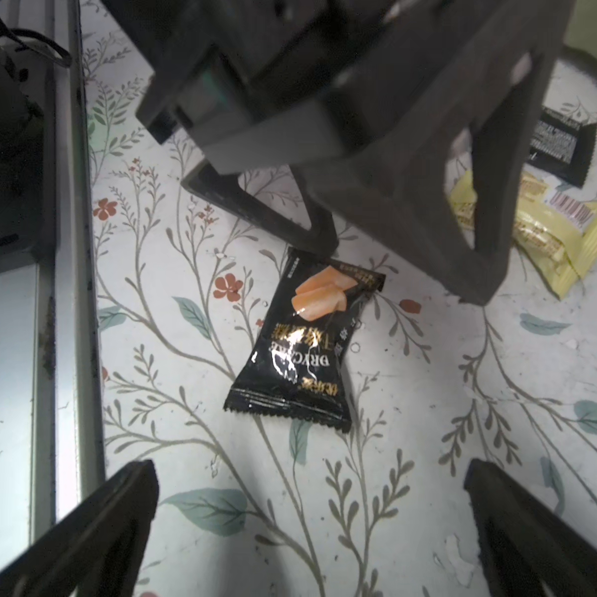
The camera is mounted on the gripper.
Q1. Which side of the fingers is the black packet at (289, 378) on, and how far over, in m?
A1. I need to move sideways to line up with the black packet at (289, 378), and the move is 0.010 meters to the left.

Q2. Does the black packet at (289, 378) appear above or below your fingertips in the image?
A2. In the image, the black packet at (289, 378) is above the fingertips.

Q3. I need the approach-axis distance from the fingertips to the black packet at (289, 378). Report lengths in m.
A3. The remaining forward travel before the fingers are even with the black packet at (289, 378) is 0.052 meters.

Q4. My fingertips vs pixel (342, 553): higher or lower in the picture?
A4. In the picture, the fingertips appear higher than pixel (342, 553).

